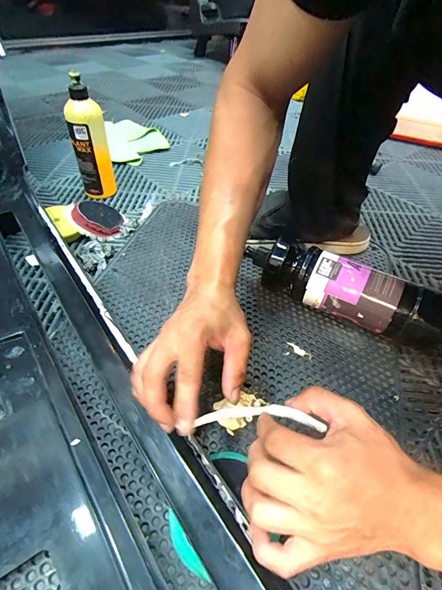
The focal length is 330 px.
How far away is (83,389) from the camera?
0.38 m

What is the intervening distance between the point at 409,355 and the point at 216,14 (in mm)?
1568

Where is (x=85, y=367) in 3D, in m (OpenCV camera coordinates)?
(-0.166, 0.088, 0.400)

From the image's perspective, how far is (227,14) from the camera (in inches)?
53.51

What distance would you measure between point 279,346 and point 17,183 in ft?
1.85

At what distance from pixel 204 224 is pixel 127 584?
32.9cm

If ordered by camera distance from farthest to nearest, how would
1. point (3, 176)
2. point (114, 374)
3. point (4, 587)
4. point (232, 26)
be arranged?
point (232, 26) → point (3, 176) → point (114, 374) → point (4, 587)

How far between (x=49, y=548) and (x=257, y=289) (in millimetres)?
382

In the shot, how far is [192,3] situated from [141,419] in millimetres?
1996

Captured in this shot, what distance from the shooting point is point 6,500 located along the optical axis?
29.3cm

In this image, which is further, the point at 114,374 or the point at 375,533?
the point at 114,374

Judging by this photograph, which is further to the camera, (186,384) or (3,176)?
(3,176)

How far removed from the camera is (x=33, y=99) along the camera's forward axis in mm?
1045

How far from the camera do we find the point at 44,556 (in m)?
0.27

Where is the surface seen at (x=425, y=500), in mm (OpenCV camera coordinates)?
(136, 136, 218)

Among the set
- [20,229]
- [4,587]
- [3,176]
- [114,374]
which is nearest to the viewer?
[4,587]

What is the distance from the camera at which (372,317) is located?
42.0cm

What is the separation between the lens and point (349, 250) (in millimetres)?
576

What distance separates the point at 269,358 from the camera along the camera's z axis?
0.42 metres

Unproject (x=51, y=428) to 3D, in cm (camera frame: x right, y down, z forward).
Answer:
(-17.7, 14.0, 34.2)

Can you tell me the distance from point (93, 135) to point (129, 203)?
13.8 centimetres

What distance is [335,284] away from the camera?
0.43 m

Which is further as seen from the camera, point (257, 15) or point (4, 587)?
point (257, 15)
